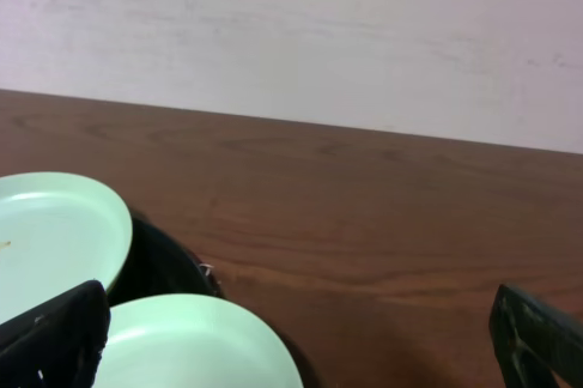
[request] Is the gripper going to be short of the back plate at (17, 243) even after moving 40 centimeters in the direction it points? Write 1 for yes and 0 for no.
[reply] 0
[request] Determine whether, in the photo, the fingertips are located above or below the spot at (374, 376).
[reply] above
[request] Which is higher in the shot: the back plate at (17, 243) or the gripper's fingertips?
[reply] the back plate at (17, 243)
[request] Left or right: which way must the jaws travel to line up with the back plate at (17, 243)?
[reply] left
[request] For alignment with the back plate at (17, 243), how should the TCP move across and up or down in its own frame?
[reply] left by 22.4 centimeters; down by 10.7 centimeters
